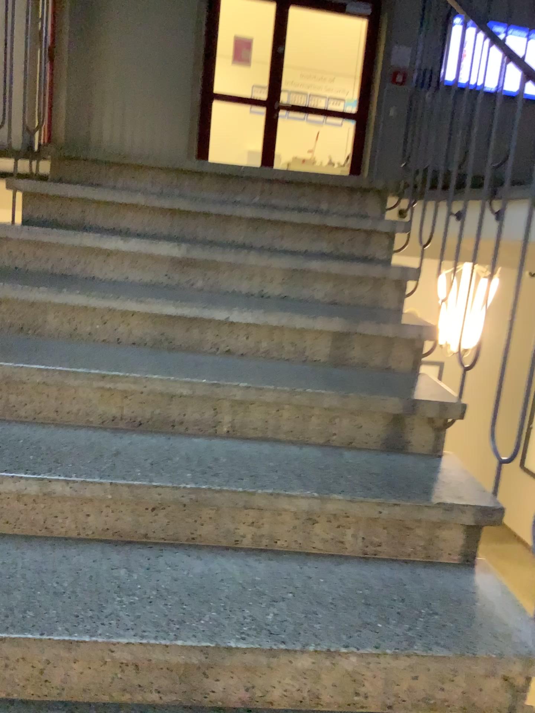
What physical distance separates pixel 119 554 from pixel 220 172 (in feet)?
6.09

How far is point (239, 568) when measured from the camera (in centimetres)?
132

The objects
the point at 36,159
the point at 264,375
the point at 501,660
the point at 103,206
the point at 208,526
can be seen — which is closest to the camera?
the point at 501,660

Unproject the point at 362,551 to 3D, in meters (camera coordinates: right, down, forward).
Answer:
(0.23, 0.49, 1.42)

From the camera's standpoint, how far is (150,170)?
8.79 feet

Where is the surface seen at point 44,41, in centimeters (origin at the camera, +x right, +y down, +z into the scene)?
(-97, -135, 260)

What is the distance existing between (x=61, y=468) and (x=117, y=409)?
30 cm

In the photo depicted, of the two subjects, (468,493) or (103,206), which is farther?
(103,206)

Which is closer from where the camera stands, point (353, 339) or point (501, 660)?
point (501, 660)

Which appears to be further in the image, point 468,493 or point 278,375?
point 278,375

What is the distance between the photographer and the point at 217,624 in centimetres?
112

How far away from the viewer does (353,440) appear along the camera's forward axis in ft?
5.47

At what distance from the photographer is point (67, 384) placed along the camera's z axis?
1.60 meters

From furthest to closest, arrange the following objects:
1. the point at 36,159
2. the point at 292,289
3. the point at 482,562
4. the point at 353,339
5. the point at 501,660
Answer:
the point at 36,159, the point at 292,289, the point at 353,339, the point at 482,562, the point at 501,660

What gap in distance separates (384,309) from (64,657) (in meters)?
1.50

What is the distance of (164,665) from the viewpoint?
110 cm

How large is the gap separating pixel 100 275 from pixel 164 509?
1.05 meters

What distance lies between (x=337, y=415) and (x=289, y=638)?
66 cm

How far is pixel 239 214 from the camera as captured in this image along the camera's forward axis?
2.48 meters

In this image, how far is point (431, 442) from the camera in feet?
5.54

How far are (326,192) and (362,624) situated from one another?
1.85 metres

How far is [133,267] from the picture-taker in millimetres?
2154

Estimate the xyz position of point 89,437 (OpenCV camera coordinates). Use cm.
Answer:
(-46, 23, 153)
